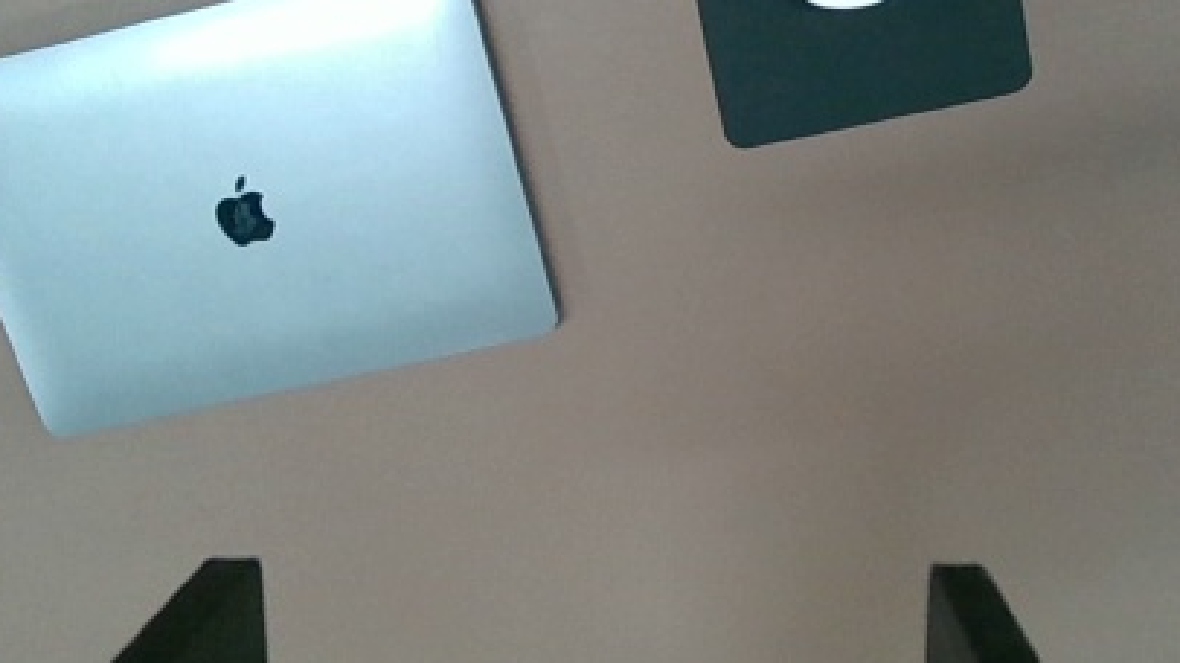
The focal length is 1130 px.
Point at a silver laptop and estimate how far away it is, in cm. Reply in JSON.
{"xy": [260, 196], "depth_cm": 60.5}
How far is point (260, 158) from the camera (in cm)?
60.0
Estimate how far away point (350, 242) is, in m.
0.610
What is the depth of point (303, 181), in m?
0.602
